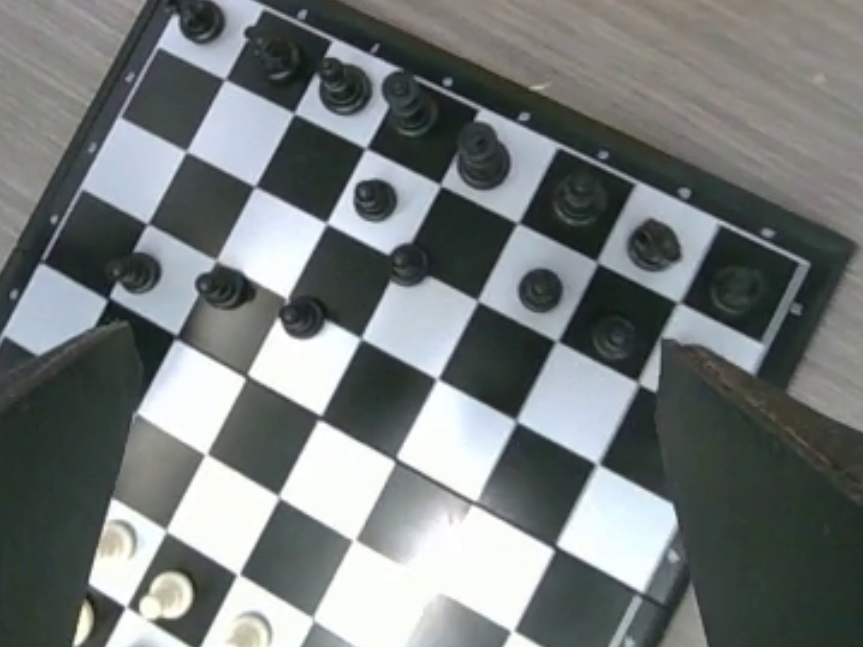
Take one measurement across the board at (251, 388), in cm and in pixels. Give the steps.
Actual size ≈ 27.6 cm
Endpoints: (6, 267), (676, 599)
Size in pixels = √((676 - 6)² + (599 - 267)²) = 748 px
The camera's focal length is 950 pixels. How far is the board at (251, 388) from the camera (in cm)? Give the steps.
Distance = focal length × actual size / size in pixels = 950 × 27.6 / 748 = 35.1 cm
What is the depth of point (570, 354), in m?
0.33
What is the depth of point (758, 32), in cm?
35.0
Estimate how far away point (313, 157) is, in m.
0.35
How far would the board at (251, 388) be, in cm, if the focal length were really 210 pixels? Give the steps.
Distance = focal length × actual size / size in pixels = 210 × 27.6 / 748 = 7.7 cm
